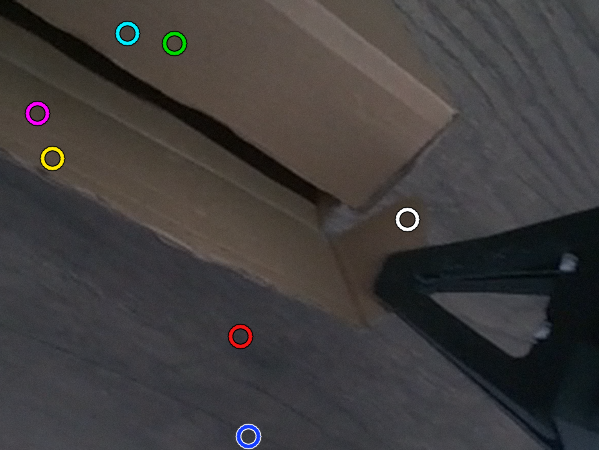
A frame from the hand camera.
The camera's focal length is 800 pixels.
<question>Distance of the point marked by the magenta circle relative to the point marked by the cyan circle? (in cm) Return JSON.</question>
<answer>{"value_cm": 3.4}</answer>
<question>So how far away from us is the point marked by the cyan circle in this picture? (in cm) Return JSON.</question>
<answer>{"value_cm": 22.9}</answer>
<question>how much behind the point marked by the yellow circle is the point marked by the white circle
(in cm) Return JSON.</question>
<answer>{"value_cm": 6.8}</answer>
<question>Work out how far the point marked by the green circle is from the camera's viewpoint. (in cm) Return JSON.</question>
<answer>{"value_cm": 23.4}</answer>
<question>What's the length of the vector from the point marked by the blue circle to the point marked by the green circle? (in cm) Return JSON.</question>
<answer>{"value_cm": 32.2}</answer>
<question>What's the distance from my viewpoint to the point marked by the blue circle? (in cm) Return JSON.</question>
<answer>{"value_cm": 49.7}</answer>
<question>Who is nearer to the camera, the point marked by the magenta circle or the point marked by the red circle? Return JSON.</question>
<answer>{"value": "point marked by the magenta circle"}</answer>
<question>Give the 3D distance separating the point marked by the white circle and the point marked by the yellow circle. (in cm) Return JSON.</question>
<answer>{"value_cm": 12.4}</answer>
